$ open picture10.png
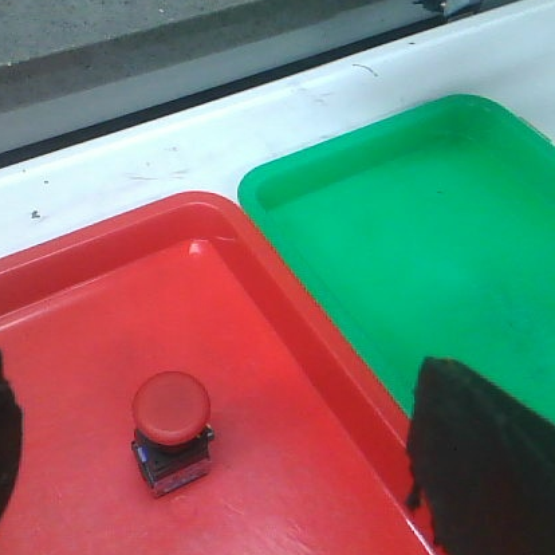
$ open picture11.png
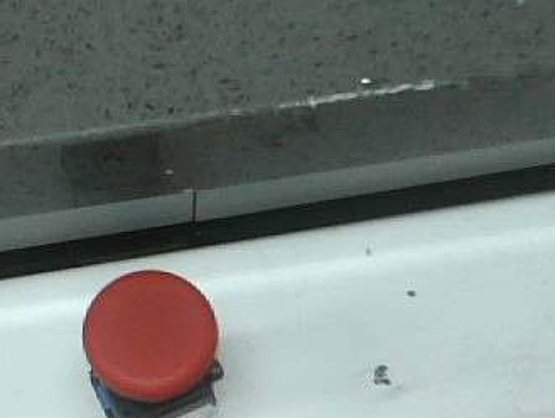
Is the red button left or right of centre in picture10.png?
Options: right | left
left
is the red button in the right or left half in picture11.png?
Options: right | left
left
